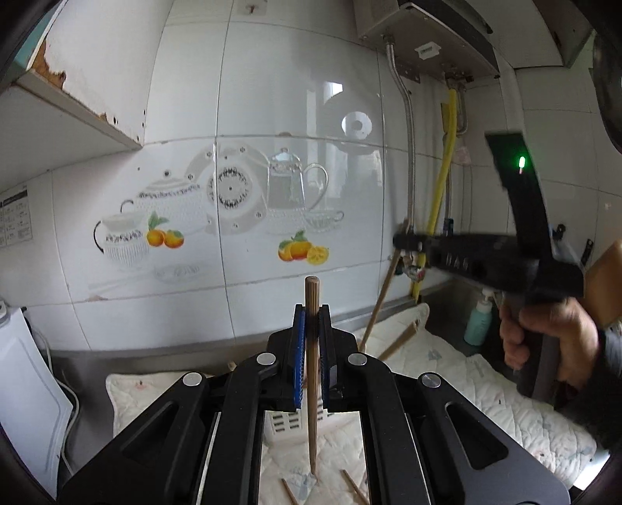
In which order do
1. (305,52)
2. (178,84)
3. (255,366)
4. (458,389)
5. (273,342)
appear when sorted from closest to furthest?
1. (255,366)
2. (273,342)
3. (178,84)
4. (305,52)
5. (458,389)

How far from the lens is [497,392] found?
0.324m

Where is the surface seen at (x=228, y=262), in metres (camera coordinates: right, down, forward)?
(-0.143, 0.018, 0.386)

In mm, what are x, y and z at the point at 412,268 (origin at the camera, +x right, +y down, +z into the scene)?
(216, 38, 493)

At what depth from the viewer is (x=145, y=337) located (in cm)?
34.6

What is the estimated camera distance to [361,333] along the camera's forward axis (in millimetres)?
497

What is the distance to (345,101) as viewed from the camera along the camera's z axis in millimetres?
399

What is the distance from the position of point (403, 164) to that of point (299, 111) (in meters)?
0.262

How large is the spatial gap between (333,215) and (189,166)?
0.887 feet

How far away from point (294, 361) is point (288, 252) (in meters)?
0.353

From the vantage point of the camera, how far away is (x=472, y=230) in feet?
1.948

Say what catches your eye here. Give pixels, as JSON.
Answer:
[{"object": "upright chopstick", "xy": [311, 373]}]

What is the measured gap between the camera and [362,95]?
0.409m

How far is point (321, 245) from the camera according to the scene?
1.482ft

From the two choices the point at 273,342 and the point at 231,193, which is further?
the point at 231,193

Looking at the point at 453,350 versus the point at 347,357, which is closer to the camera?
the point at 347,357

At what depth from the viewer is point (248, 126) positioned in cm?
34.5

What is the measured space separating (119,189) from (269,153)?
0.856 feet
